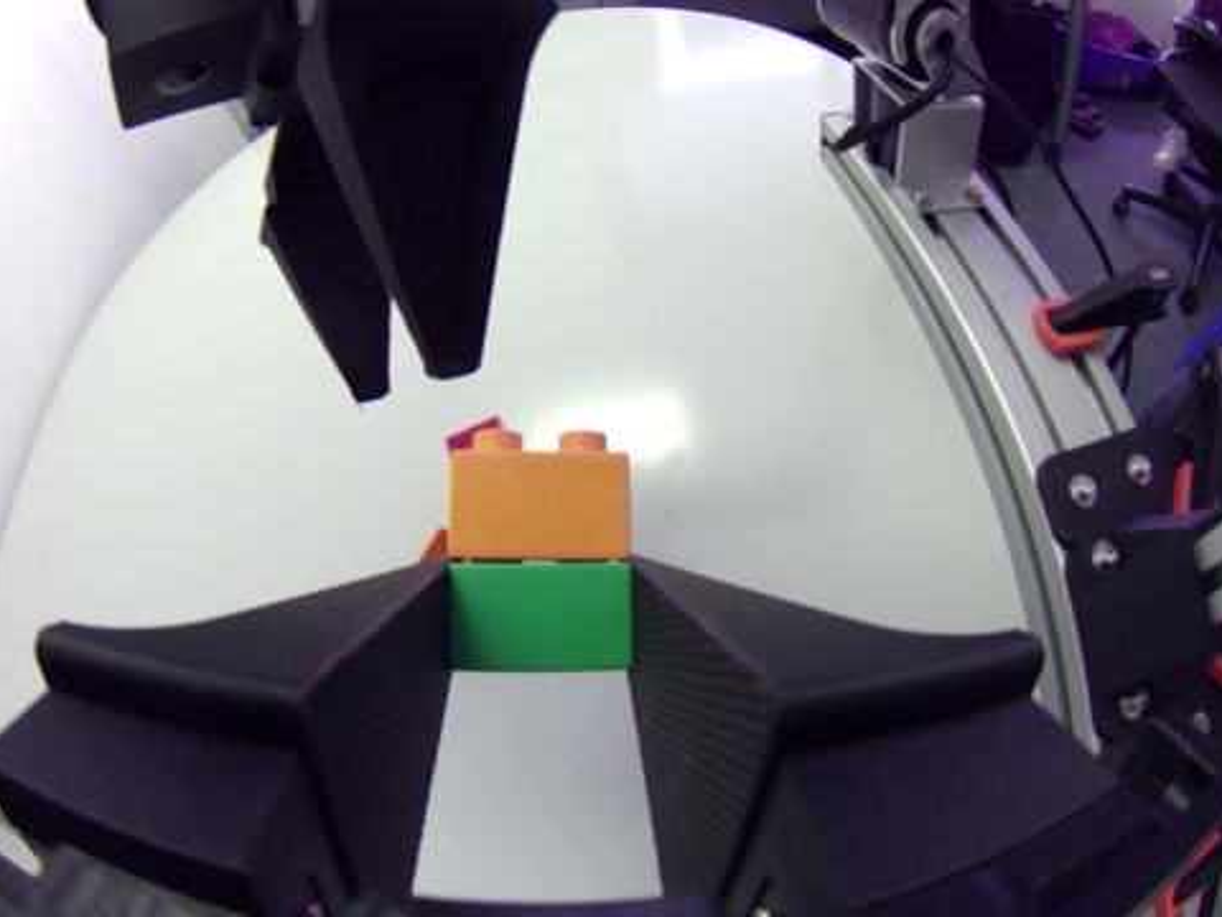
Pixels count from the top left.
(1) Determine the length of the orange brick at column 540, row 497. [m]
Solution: That's around 0.032 meters.
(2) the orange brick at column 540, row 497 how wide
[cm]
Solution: Around 1.9 centimeters across.
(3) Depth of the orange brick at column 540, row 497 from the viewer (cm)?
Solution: Depth: 10.3 centimeters.
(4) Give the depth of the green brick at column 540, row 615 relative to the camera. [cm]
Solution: It's 9.8 centimeters away.
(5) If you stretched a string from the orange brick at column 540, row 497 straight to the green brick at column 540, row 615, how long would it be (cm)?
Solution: Around 2.1 centimeters.
